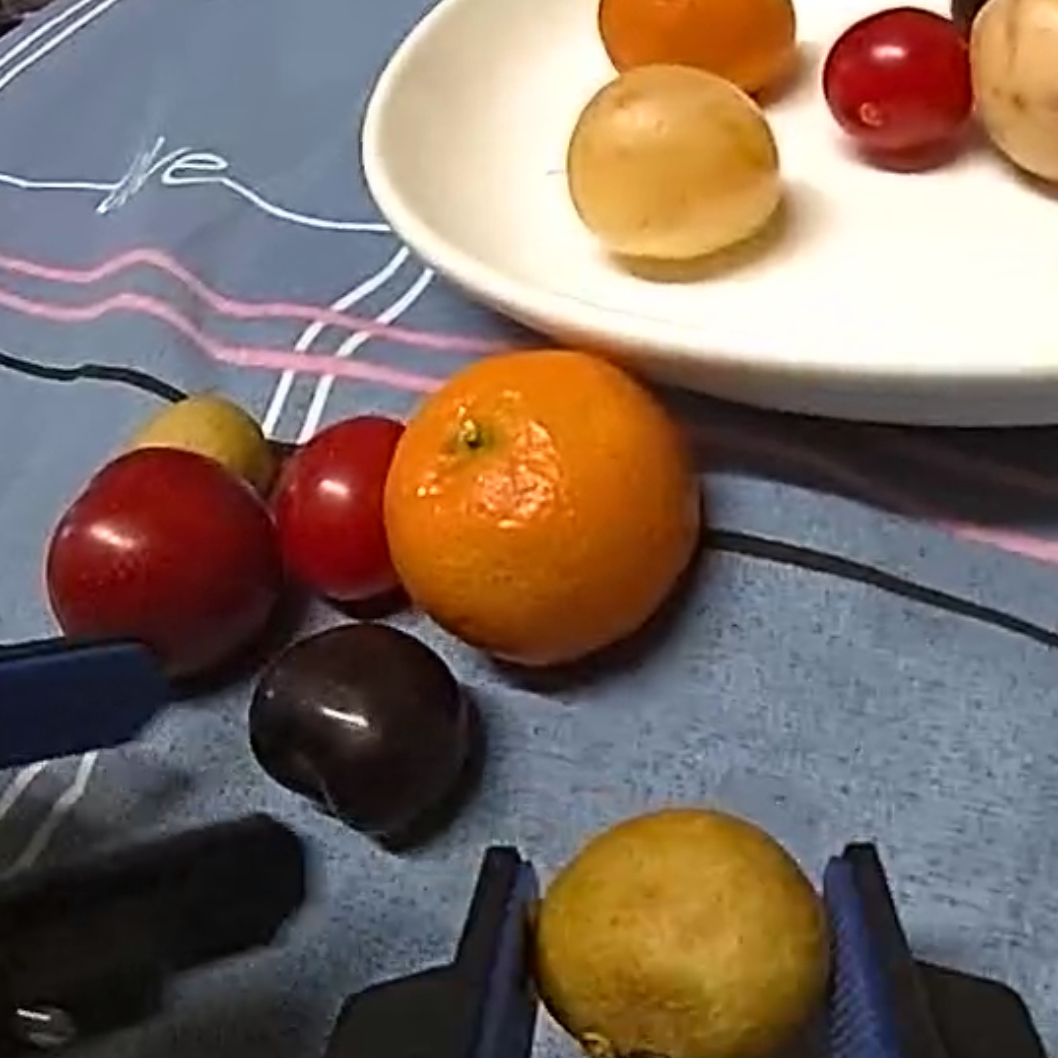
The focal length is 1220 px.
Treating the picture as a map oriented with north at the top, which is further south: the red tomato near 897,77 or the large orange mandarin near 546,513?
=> the large orange mandarin
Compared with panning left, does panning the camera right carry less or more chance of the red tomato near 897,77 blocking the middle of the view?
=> more
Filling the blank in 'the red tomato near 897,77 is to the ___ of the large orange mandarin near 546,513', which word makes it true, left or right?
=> right
